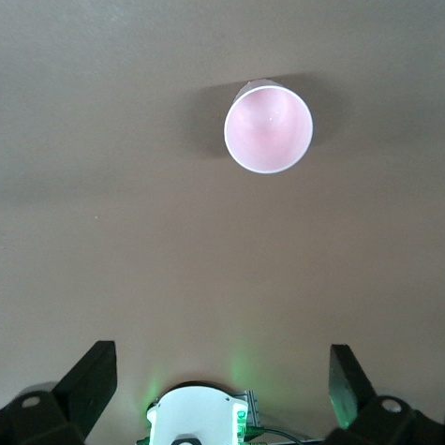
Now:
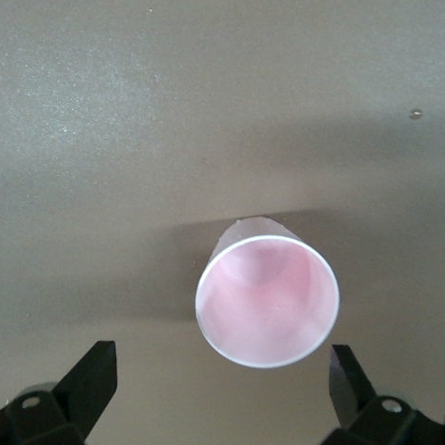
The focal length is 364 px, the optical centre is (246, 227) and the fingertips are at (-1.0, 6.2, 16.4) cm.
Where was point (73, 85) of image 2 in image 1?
out of view
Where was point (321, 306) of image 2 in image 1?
[303, 136]
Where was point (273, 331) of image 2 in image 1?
[273, 155]
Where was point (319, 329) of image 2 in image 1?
[301, 149]
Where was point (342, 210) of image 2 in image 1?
[324, 72]
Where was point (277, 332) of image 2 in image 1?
[276, 155]
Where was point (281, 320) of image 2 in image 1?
[278, 149]
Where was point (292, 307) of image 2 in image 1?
[285, 140]
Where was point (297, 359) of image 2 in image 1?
[288, 167]
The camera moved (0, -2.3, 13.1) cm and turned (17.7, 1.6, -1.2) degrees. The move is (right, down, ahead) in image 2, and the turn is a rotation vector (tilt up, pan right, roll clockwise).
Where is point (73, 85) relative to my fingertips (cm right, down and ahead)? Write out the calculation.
In image 1: out of view, so can't triangulate
Depth ~ 23.6 cm
Right of the camera = (x - centre x) * depth / focal length = (73 - 246) * 23.6 / 364 = -11.2 cm
Down from the camera = (y - centre y) * depth / focal length = (85 - 227) * 23.6 / 364 = -9.2 cm
From the fingertips = (right, down, depth) - fingertips = (-11.2, -9.2, 23.6) - (-1.0, 6.2, 16.4) = (-10.2, -15.4, 7.2) cm
Between the fingers? no
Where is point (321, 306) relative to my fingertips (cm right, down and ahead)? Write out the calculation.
In image 1: (303, 136)
Lens distortion: small
Corrected for the turn = (303, 136) rotated by (-17.7, -1.6, 1.2) degrees = (292, 251)
Shift in y = 251 - 306 = -55 px
Pixels from centre = 251 - 227 = 24 px
Depth = (focal length * move down - pixels from centre * move ahead) / shift = (364 * (-2.3) - 24 * 13.1) / (-55) = (-837.2 - 314.4) / (-55) = -1151.6 / (-55) = 20.9 cm
Right of the camera = (x - centre x) * depth / focal length = (321 - 246) * 20.9 / 364 = 4.3 cm
Down from the camera = (y - centre y) * depth / focal length = (306 - 227) * 20.9 / 364 = 4.5 cm
From the fingertips = (right, down, depth) - fingertips = (4.3, 4.5, 20.9) - (-1.0, 6.2, 16.4) = (5.3, -1.7, 4.5) cm
Between the fingers? no
